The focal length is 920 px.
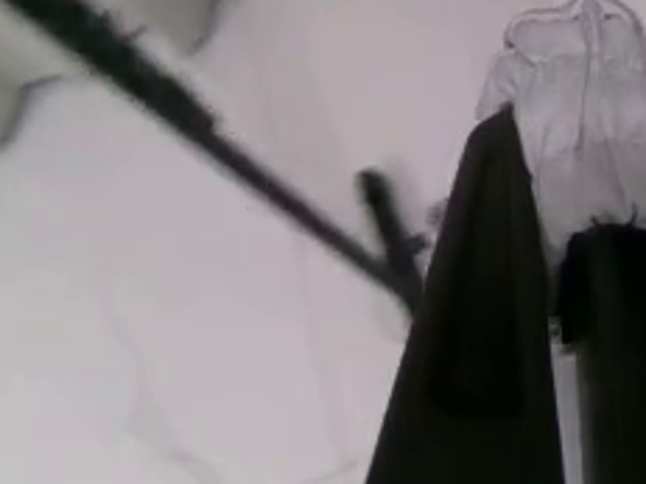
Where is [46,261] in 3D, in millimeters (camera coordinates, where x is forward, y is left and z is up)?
(1451, 407, -25)

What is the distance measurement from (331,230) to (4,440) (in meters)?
0.677

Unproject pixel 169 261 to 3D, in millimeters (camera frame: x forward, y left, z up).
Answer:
(1341, 210, -24)

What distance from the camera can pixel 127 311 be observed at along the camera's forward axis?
134.1 cm

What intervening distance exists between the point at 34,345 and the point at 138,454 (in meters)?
0.266

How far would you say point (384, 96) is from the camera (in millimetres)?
1276

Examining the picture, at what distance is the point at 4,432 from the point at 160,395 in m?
0.257

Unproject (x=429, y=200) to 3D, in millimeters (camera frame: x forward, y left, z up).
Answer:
(1176, -142, 55)

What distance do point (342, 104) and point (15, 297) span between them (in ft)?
1.886

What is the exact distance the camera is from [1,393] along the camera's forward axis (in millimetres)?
1394

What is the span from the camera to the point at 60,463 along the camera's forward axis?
129.7 centimetres

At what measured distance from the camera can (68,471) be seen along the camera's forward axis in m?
1.286

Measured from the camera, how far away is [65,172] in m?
1.508

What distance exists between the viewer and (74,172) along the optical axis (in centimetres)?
149.9

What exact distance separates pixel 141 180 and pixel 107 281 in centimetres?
15.9

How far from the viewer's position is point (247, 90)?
4.589ft

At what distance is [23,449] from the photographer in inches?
52.56
